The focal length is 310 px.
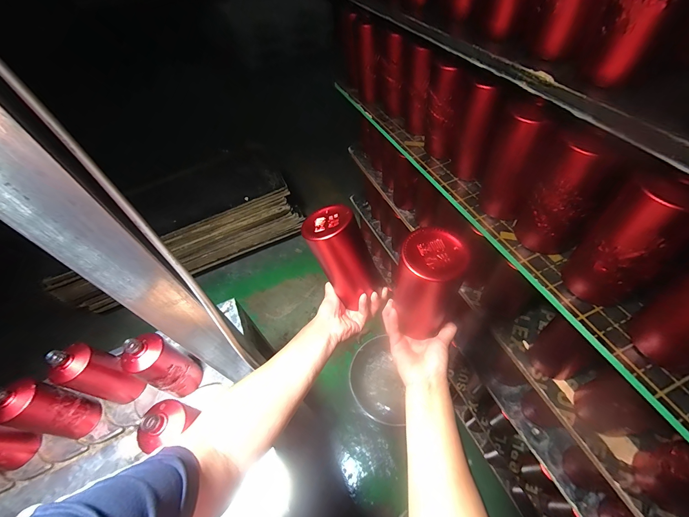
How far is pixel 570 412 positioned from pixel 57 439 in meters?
1.057

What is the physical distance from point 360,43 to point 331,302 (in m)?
0.631

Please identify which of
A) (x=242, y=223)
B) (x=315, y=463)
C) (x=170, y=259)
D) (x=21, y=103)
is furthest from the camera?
(x=242, y=223)

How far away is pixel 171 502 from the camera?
0.264 meters

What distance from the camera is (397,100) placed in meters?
0.729

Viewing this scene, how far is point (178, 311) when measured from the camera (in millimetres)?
355

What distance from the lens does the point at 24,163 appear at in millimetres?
196

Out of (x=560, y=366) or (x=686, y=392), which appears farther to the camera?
(x=560, y=366)

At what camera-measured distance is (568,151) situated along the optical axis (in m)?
0.369

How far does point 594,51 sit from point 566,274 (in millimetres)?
275

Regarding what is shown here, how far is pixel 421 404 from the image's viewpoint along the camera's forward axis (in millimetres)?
398

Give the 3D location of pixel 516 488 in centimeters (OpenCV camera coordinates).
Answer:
(55.5, 74.2, 99.6)

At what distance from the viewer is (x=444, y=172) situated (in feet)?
2.019

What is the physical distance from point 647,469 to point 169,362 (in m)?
0.845

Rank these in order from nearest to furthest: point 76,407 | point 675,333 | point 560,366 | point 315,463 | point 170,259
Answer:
point 170,259, point 675,333, point 560,366, point 76,407, point 315,463

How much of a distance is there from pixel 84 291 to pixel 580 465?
6.536 ft

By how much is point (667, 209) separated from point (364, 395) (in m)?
1.182

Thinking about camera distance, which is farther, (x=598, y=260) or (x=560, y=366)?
(x=560, y=366)

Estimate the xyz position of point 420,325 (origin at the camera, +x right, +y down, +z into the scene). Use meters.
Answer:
(0.115, 0.102, 0.465)

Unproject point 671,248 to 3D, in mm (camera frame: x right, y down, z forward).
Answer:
(330, -10, 310)

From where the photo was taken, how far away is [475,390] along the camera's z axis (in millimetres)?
975

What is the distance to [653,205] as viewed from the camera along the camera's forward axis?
1.022ft

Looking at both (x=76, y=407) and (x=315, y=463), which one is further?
(x=315, y=463)
